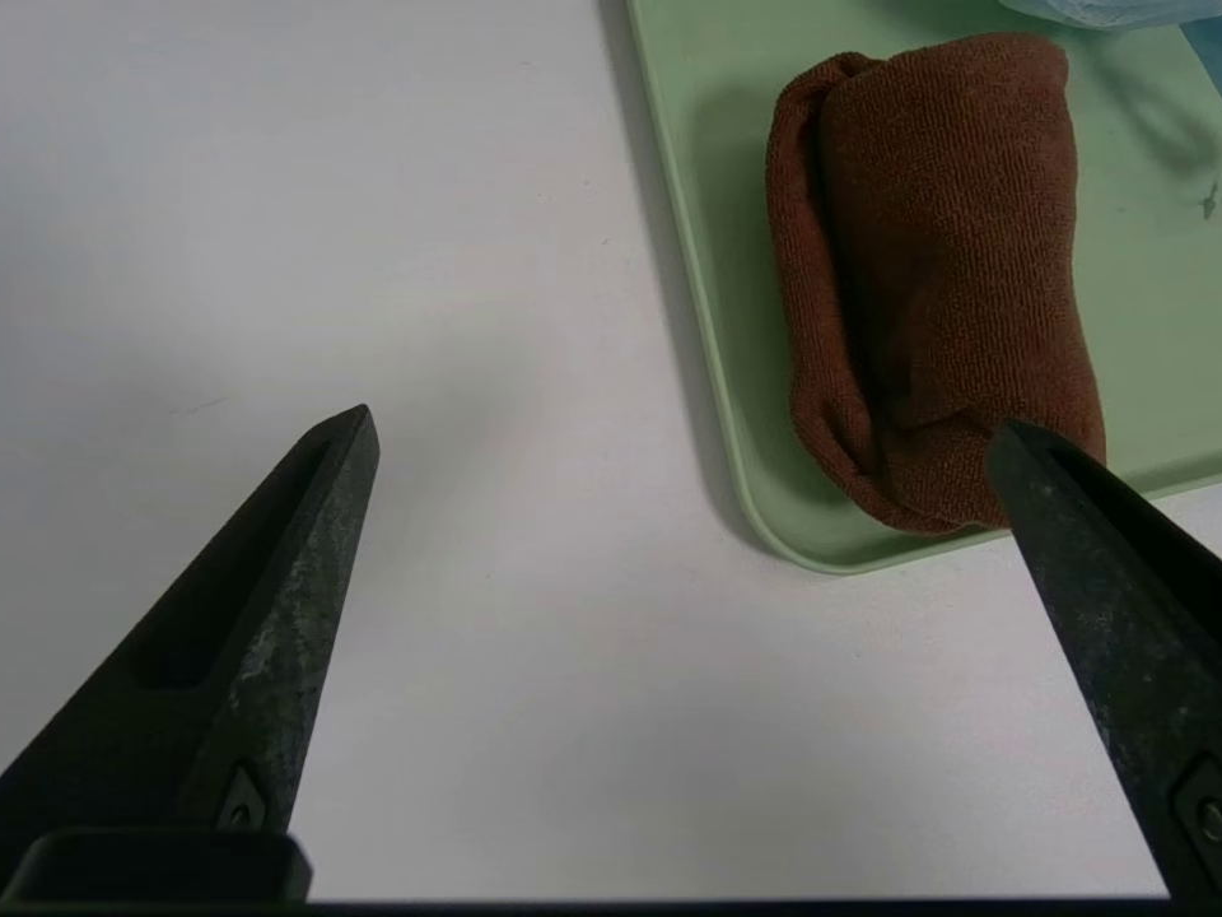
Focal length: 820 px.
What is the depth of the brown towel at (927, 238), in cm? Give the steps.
True size ≈ 12.2 cm
Endpoints: (908, 53), (957, 528)
Apparent size = √((957 - 908)² + (528 - 53)²) = 478 px
Depth = focal length · true size / apparent size = 820 · 12.2 / 478 = 20.9 cm
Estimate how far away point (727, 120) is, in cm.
26.2
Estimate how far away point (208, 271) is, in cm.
24.1
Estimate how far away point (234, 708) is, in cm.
7.5
